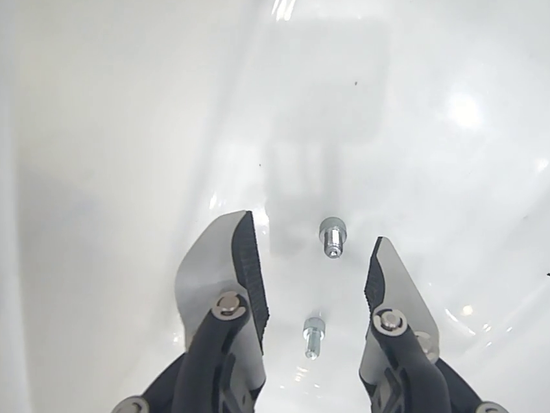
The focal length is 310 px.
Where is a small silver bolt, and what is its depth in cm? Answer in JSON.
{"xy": [313, 328], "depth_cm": 17.2}
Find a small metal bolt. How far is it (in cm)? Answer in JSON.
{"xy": [334, 230], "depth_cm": 14.1}
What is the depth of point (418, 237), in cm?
14.8
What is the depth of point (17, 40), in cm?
11.6
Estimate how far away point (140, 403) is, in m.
0.071
